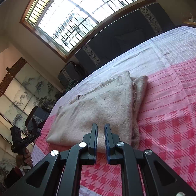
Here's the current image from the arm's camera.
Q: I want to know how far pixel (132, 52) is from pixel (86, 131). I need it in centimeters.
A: 40.7 cm
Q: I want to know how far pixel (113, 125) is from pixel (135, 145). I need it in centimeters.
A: 5.3 cm
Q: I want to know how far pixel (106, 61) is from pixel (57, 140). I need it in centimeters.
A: 122.3 cm
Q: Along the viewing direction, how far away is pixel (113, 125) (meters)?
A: 0.163 m
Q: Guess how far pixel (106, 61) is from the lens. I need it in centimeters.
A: 126.9 cm
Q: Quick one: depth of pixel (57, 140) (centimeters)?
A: 28.8 cm
